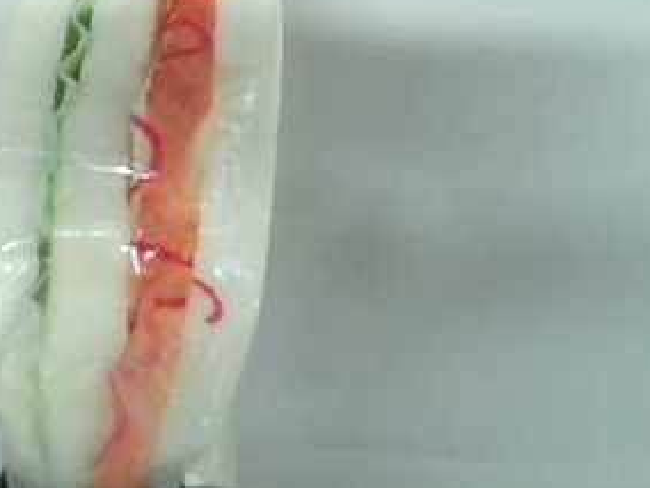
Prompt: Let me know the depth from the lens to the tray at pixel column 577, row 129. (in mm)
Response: About 257 millimetres

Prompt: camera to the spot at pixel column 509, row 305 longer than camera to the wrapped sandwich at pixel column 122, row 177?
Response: Yes

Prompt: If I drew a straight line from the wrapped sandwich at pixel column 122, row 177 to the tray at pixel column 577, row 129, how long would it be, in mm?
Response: About 165 millimetres

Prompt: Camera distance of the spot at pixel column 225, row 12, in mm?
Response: About 145 millimetres

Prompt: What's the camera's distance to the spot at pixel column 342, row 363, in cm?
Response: About 27.7 centimetres

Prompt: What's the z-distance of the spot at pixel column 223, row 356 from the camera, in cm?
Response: About 12.4 centimetres

